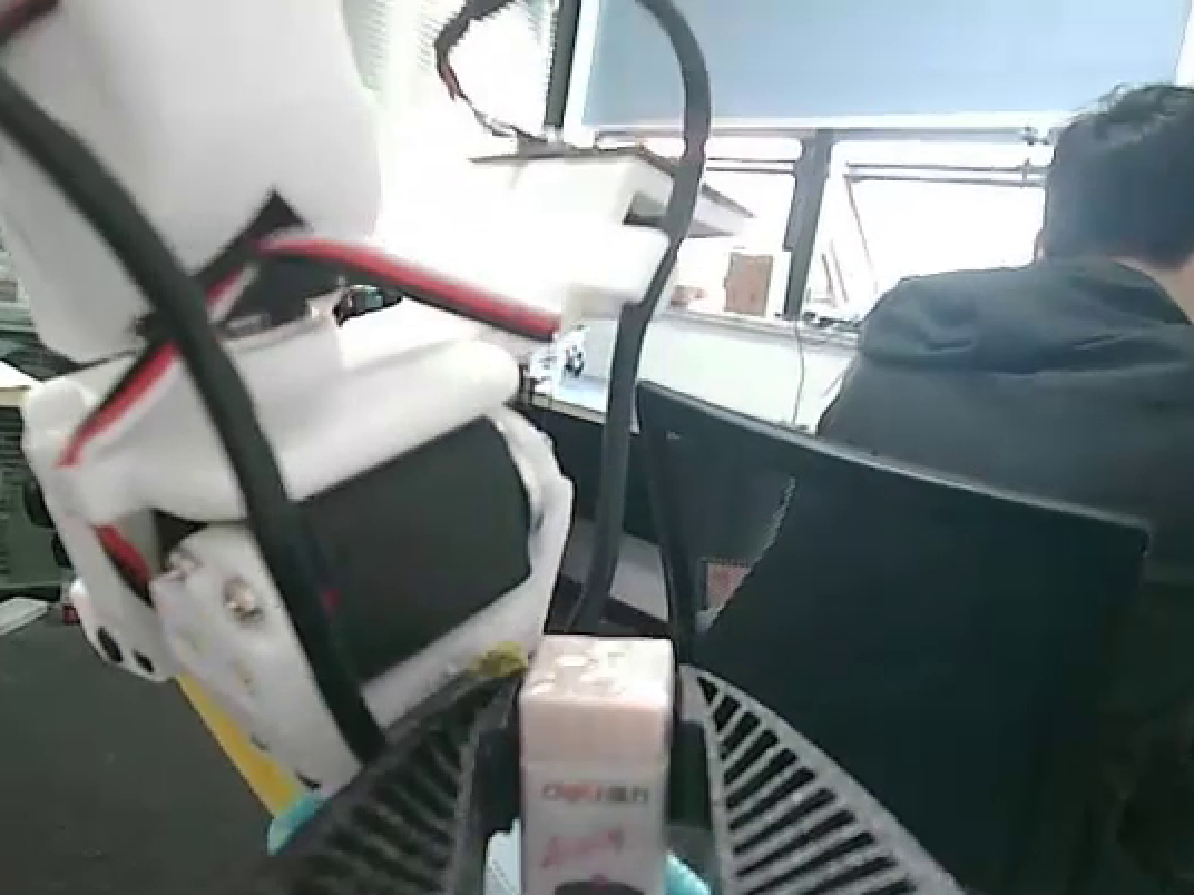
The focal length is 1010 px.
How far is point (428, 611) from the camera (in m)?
0.15
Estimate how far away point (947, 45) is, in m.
2.57
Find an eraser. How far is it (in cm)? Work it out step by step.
Location: (595, 880)
Endpoints: (522, 849), (664, 855)
Apparent size = √((664 − 522)² + (855 − 849)²) = 142 px
Actual size ≈ 1.8 cm
Depth = focal length × actual size / apparent size = 1010 × 1.8 / 142 = 12.8 cm
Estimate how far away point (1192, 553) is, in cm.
76.3
